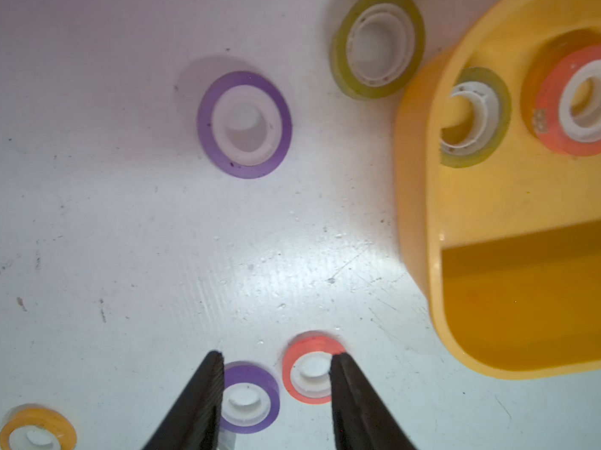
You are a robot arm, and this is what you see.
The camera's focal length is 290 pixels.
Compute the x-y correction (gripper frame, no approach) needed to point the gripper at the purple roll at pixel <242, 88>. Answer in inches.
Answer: 0.7in left, 2.8in up
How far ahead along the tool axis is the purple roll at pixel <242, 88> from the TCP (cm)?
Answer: 11.4cm
